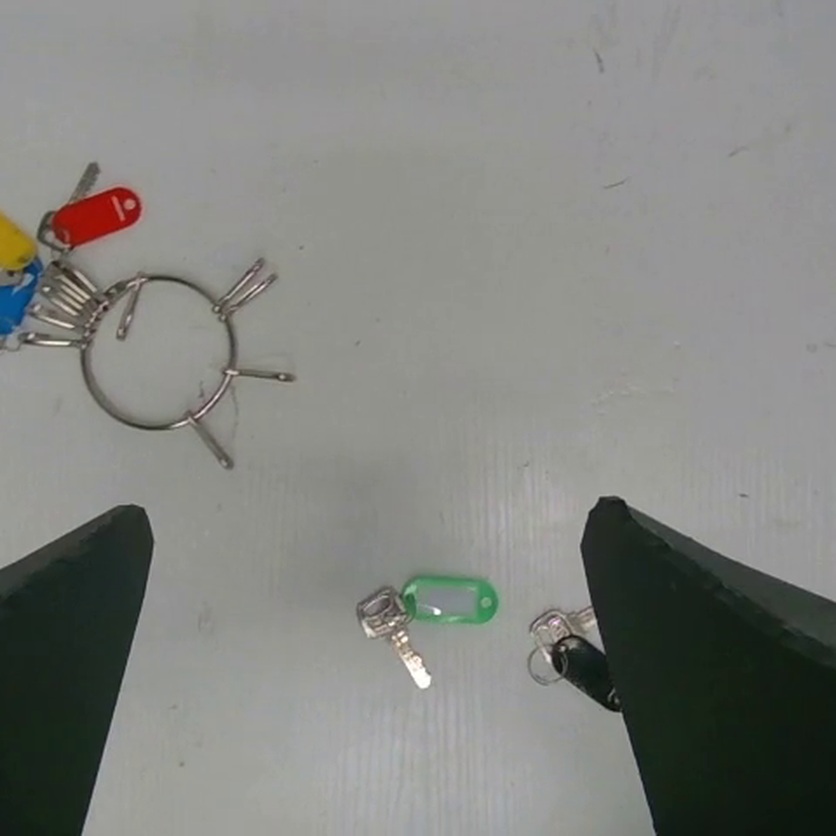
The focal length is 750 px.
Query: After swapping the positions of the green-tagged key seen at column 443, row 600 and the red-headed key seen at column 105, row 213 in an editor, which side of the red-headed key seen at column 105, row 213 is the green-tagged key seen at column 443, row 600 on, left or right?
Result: Left
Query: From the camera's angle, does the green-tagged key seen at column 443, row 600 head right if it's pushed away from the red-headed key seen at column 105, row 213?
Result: Yes
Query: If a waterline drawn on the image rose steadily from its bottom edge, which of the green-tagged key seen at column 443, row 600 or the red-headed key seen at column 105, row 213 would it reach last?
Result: The red-headed key
